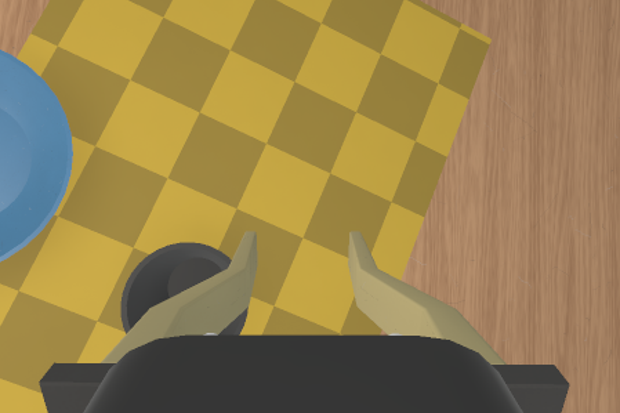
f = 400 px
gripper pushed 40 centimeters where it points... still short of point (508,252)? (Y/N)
N

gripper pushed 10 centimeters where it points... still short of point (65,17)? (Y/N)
Y

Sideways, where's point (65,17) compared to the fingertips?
Roughly 17.3 centimeters left.

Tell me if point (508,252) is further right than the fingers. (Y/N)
Y

